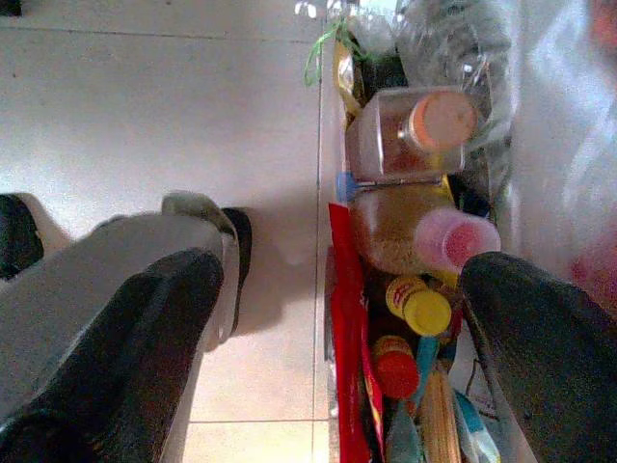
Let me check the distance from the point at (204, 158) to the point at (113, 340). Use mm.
Approx. 547 millimeters.

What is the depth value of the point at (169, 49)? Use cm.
Approx. 56 centimeters.

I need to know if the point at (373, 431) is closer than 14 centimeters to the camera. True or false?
False.

